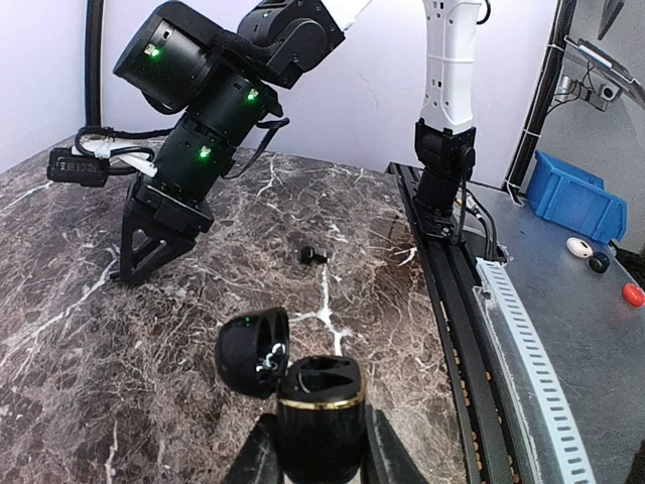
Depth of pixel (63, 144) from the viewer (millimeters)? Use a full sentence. The camera is separated from pixel (63, 144) by 565 mm.
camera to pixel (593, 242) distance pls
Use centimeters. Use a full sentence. The camera sees pixel (593, 242) at a depth of 58.0 cm.
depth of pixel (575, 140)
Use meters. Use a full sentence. Along the camera's viewing axis, pixel (575, 140) is 0.791 m out.
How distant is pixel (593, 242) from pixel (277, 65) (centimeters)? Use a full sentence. Going straight from pixel (277, 65) to pixel (593, 242) covers 73.2 cm.
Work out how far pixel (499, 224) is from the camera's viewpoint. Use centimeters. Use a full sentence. Pixel (499, 224) sits 54.6 cm from the camera.
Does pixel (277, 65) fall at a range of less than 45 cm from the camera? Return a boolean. true
